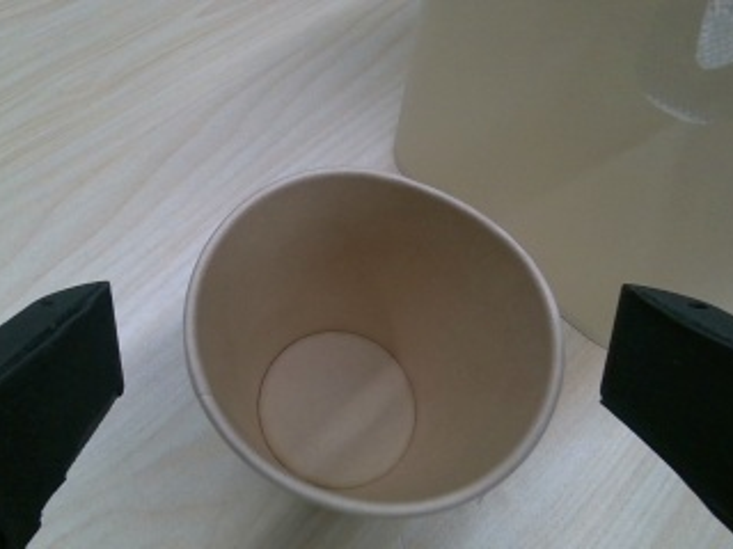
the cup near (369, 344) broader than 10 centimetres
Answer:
no
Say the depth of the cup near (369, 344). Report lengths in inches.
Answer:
7.2
